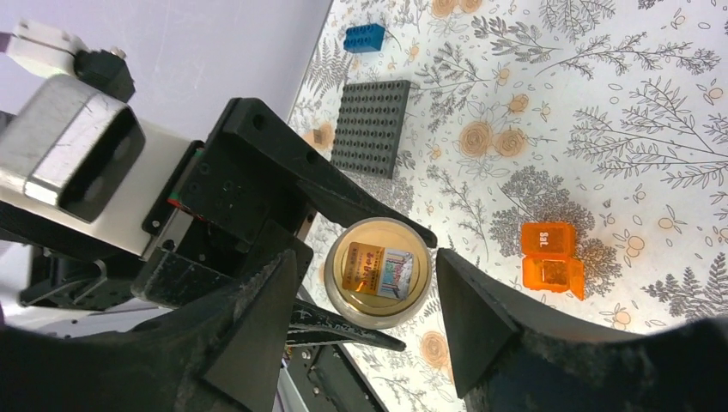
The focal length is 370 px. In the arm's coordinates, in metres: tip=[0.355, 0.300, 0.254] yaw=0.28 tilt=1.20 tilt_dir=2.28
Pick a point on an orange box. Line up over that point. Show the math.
Orange box: pixel (547, 238)
Spot straight below the gripper: (570, 257)
Error right in the image ~ -0.016 m
Error up in the image ~ 0.017 m
Image right, in the arm's axes = (cos(yaw), sin(yaw)) = (cos(0.28), sin(0.28)) = (0.961, 0.276)
Image up, in the arm's axes = (-sin(yaw), cos(yaw)) = (-0.276, 0.961)
Move = error right * image right + error up * image up = -0.016 * (0.961, 0.276) + 0.017 * (-0.276, 0.961) = (-0.020, 0.012) m
Target = tip + move = (0.355, 0.300) + (-0.020, 0.012) = (0.335, 0.312) m
Distance to move = sqrt((-0.020)**2 + 0.012**2) = 0.023 m
Lined up before the move (within 0.02 m)? 0.023 >= 0.02, so no
